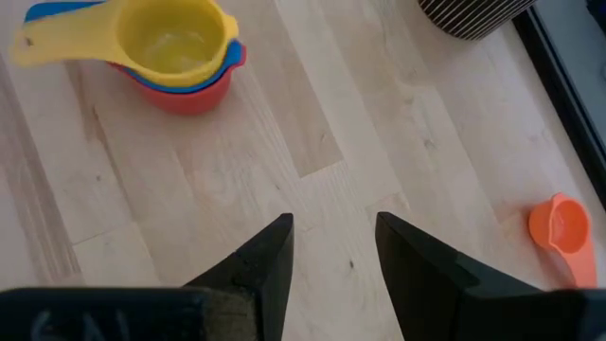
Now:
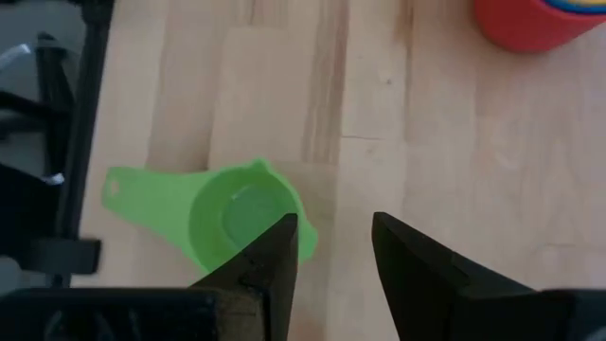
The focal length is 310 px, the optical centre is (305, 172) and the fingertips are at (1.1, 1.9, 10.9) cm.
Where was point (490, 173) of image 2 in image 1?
[215, 213]
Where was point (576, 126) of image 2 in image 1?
[260, 148]
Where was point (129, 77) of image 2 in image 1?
out of view
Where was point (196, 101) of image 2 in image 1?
out of view
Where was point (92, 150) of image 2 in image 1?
out of view
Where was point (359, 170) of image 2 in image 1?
[103, 265]
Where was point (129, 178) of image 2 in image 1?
out of view
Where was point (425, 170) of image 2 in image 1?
[163, 236]
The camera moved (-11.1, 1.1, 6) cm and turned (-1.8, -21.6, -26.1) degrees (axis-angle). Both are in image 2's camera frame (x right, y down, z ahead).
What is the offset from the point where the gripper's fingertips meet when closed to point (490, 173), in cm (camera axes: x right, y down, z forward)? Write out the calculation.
Match in image 1: (215, 213)
Lens distortion: small
Corrected for the turn = (215, 213) rotated by (1.8, 21.6, 26.1) degrees = (324, 186)
Parallax in x = 324 − 490 = -166 px
Pixels from centre = 324 − 305 = 19 px
Depth = (focal length × move right − pixels from centre × move ahead) ÷ parallax = (310 × (-11.1) − 19 × 6) ÷ (-166) = (-3441 − 114) ÷ (-166) = -3555 ÷ (-166) = 21.4 cm
Right of the camera ≈ 13.0 cm
Down from the camera ≈ 0.1 cm
Offset = (right, down, depth) − fingertips = (13.0, 0.1, 21.4) − (1.1, 1.9, 10.9) = (11.9, -1.8, 10.5) cm
Between the fingers? no
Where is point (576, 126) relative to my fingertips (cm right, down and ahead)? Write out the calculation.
Match in image 1: (260, 148)
Lens distortion: small
Corrected for the turn = (260, 148) rotated by (1.8, 21.6, 26.1) degrees = (393, 147)
Parallax in x = 393 − 576 = -183 px
Pixels from centre = 393 − 305 = 88 px
Depth = (focal length × move right − pixels from centre × move ahead) ÷ parallax = (310 × (-11.1) − 88 × 6) ÷ (-183) = (-3441 − 528) ÷ (-183) = -3969 ÷ (-183) = 21.7 cm
Right of the camera ≈ 19.3 cm
Down from the camera ≈ -3.3 cm
Offset = (right, down, depth) − fingertips = (19.3, -3.3, 21.7) − (1.1, 1.9, 10.9) = (18.2, -5.2, 10.8) cm
Between the fingers? no
